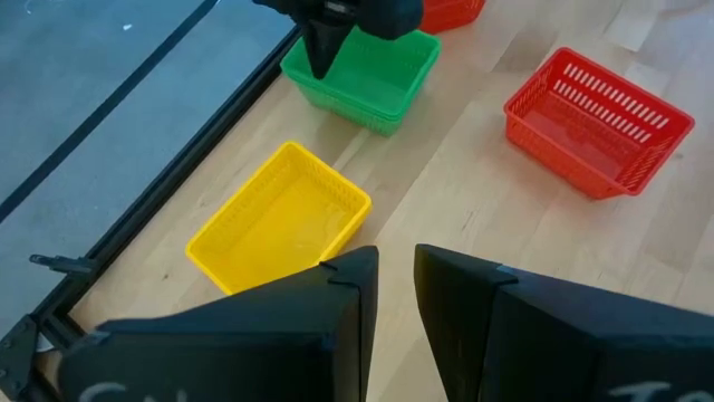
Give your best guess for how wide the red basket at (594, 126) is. 0.156 metres
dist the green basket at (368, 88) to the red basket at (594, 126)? 0.278 metres
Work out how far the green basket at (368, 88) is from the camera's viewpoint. 0.466 metres
